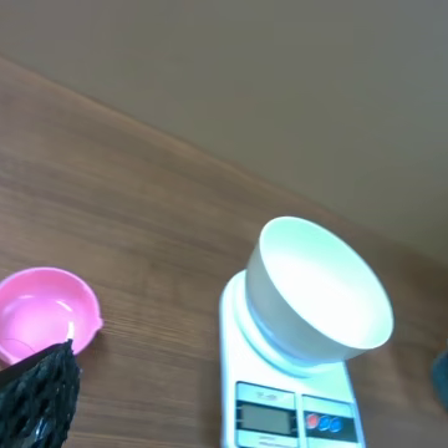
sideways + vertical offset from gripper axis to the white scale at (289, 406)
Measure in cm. 1.4 centimeters to the right and 24.2 centimeters down
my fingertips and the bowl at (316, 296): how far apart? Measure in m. 0.392 meters
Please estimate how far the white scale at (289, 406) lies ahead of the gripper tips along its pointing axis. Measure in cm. 19.0 centimeters
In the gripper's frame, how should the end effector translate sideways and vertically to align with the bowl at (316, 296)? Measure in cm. 5.0 centimeters to the right and 21.6 centimeters down
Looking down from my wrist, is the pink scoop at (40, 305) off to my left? yep
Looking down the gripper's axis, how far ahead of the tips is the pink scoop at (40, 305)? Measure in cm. 18.2 centimeters
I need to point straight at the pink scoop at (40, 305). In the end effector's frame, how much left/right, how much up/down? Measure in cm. 18.2 centimeters to the left and 12.2 centimeters down
